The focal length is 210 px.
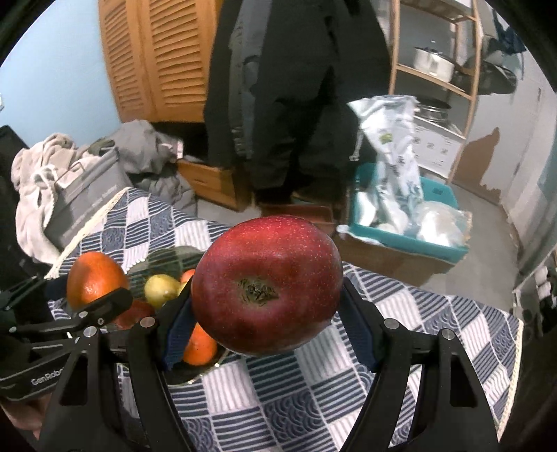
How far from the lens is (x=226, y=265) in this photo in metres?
0.088

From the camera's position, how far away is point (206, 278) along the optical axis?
89 millimetres

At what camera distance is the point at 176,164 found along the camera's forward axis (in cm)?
93.8

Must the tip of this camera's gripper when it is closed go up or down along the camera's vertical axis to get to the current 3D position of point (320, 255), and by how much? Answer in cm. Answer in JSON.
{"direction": "up", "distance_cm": 2.3}

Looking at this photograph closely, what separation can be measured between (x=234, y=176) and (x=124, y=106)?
2.458 ft

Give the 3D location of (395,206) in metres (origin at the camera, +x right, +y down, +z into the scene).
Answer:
(0.324, -0.047, 0.485)

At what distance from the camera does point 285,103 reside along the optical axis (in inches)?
16.81

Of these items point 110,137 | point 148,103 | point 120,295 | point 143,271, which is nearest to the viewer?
point 120,295

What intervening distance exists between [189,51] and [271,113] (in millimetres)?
418

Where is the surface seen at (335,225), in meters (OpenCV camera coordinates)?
(0.225, 0.002, 0.712)

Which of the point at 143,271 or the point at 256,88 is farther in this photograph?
the point at 256,88

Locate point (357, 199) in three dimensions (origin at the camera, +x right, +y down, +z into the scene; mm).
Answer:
(220, -65, 507)

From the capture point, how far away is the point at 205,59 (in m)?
0.507

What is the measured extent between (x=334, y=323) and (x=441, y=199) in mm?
581

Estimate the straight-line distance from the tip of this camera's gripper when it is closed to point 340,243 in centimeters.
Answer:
44.4

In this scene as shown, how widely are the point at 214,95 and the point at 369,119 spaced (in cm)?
42.8

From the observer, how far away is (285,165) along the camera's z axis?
57.2cm

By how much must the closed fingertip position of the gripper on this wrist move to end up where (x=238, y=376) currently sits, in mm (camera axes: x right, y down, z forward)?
(-43, 173, 111)

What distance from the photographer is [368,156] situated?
580 millimetres

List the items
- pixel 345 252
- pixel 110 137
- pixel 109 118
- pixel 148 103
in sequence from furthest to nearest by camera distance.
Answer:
pixel 109 118, pixel 148 103, pixel 110 137, pixel 345 252

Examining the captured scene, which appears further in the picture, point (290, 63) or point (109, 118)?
point (109, 118)

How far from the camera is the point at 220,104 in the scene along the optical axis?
1.757 feet

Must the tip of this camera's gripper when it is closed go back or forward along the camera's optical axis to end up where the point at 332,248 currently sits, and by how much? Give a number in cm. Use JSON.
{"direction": "back", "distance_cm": 2.8}

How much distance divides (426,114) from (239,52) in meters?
0.647

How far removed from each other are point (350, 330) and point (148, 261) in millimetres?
403

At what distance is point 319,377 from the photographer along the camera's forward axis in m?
0.244
